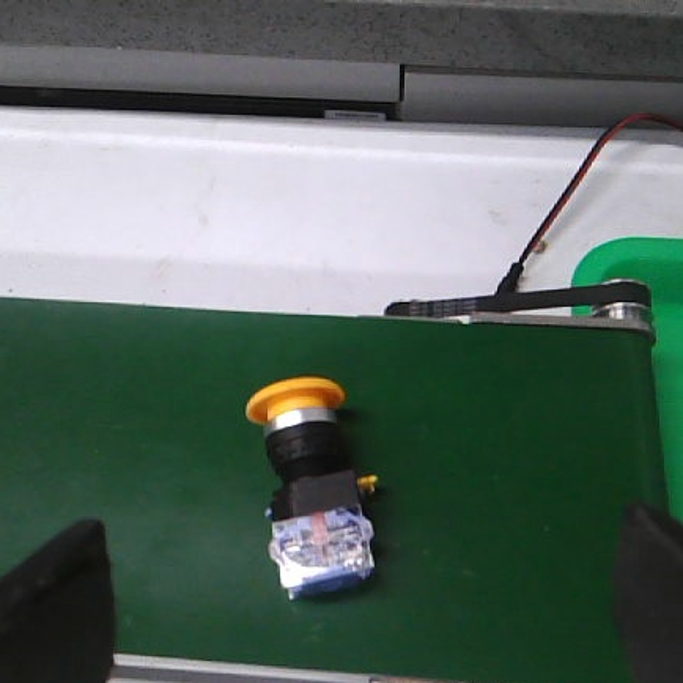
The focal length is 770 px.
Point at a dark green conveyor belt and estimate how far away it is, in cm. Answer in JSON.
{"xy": [18, 417], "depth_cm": 32.1}
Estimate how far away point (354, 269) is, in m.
0.435
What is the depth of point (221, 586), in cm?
28.8
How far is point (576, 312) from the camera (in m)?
0.380
